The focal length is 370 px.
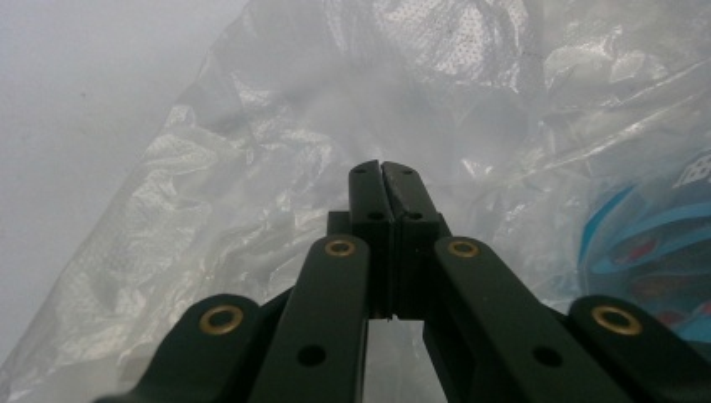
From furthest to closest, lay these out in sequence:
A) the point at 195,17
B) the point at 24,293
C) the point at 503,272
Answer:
the point at 195,17, the point at 24,293, the point at 503,272

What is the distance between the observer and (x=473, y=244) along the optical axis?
3.11 inches

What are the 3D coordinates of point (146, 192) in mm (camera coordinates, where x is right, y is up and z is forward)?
(-70, 3, 121)

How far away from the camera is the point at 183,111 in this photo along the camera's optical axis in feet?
0.433

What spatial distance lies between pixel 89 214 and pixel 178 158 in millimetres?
32

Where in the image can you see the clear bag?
[250,193]

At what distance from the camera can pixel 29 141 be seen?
116mm

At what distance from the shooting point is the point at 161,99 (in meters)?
0.132

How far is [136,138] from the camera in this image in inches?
4.87

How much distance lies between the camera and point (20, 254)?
10.3 cm

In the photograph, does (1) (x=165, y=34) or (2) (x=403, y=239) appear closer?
(2) (x=403, y=239)

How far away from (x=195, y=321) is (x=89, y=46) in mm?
132

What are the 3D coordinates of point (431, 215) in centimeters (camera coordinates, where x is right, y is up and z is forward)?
(1.8, -0.3, 8.4)

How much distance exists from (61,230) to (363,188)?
9.1 cm

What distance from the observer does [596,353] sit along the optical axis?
0.180 feet

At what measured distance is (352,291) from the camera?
2.55 inches

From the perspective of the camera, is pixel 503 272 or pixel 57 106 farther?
pixel 57 106

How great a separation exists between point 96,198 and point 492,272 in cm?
11.7
